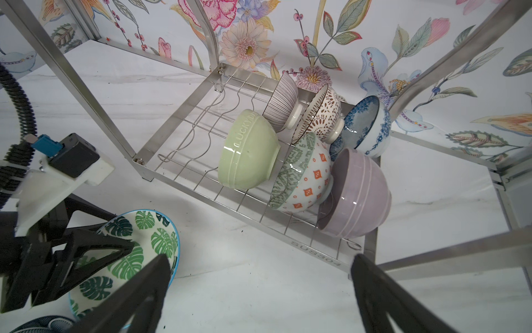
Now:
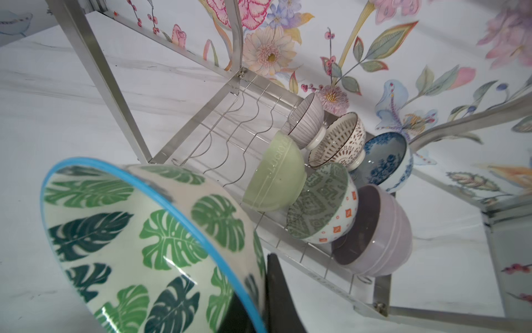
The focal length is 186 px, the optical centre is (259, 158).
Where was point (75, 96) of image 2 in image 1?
[74, 115]
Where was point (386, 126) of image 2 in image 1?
hidden
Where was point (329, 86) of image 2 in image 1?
[309, 68]
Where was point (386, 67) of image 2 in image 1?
[359, 37]
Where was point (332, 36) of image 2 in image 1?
[300, 16]
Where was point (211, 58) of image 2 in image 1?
[196, 63]
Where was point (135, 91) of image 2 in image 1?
[127, 102]
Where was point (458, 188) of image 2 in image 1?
[462, 149]
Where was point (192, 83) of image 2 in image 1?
[178, 87]
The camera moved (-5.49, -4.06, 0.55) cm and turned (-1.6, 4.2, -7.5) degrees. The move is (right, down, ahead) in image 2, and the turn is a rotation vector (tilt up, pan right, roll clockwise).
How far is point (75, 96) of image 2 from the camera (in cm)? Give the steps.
Match in image 1: (74, 115)
Lens distortion: small
Corrected for the turn = (74, 115) rotated by (1.6, -4.2, 7.5) degrees = (51, 79)
Shift in x = 51 - 75 = -24 px
Pixels from centre = 51 - 259 = -208 px
Depth = (focal length * move right - pixels from centre * move ahead) / shift = (186 * (-5.49) - (-208) * 0.55) / (-24) = (-1021.14 - (-114.4)) / (-24) = -906.74 / (-24) = 37.8 cm
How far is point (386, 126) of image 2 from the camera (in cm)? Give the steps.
Match in image 1: hidden, so can't triangulate
Depth by eye ~ 45.8 cm
